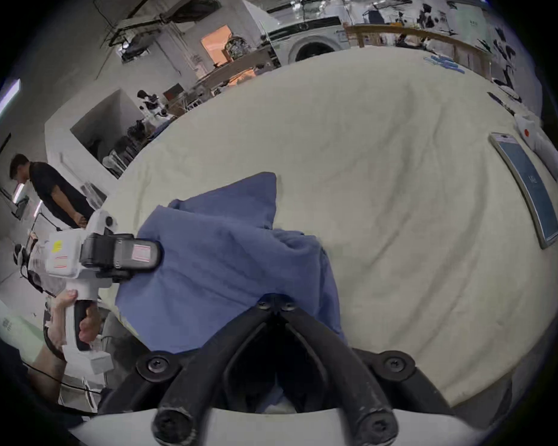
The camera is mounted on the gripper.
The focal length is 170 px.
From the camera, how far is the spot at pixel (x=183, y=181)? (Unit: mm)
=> 262 mm
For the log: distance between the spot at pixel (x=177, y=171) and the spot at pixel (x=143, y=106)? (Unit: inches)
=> 160.8 in
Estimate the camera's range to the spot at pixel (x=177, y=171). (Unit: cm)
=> 30.3 cm
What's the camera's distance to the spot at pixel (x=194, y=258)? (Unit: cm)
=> 17.9 cm
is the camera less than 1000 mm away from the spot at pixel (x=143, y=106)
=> no
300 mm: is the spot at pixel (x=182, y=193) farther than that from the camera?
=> no
